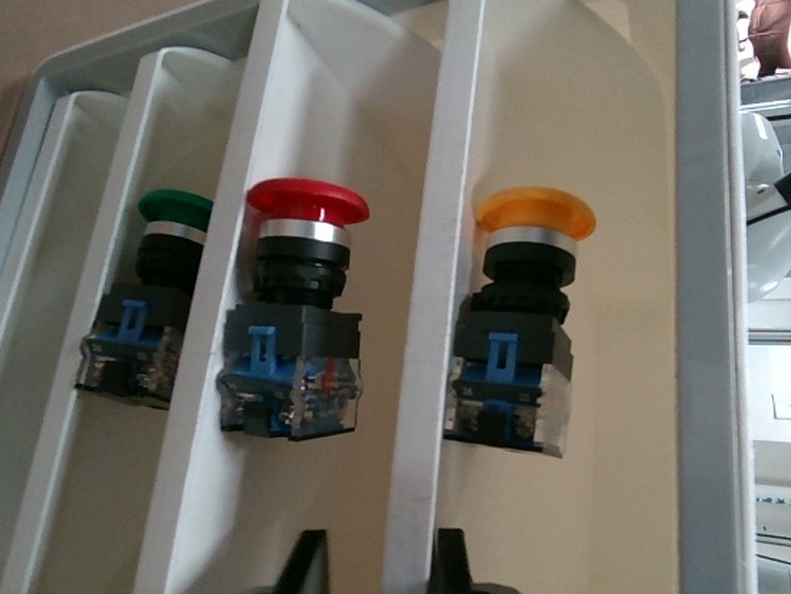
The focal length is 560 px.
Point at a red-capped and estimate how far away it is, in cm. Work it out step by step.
Pixel: (281, 197)
Endpoints: (248, 193), (367, 208)
Size in pixels = √((367 − 248)² + (208 − 193)²) = 120 px
True size ≈ 3.6 cm
Distance = focal length × true size / size in pixels = 560 × 3.6 / 120 = 16.8 cm
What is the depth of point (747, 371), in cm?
10.7
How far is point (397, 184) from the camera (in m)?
0.235
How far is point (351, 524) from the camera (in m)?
0.186
